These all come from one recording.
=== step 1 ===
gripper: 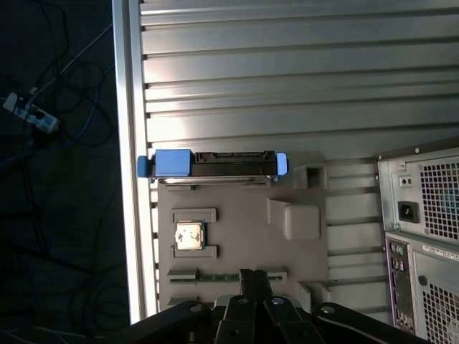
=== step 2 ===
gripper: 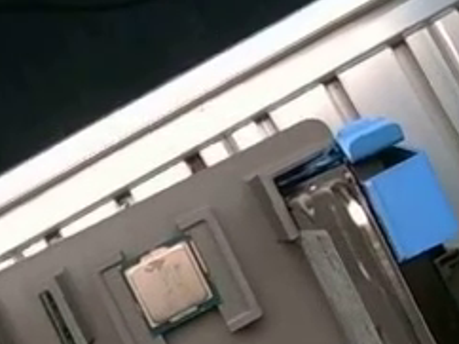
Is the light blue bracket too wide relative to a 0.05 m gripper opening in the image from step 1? No.
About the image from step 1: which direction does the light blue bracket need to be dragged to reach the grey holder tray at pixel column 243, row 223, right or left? right
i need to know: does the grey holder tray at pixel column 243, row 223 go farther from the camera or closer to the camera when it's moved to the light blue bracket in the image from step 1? closer
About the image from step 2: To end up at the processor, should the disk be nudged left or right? left
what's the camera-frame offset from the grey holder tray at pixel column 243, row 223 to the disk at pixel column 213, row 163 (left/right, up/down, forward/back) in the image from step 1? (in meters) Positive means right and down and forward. -0.031, -0.071, -0.146
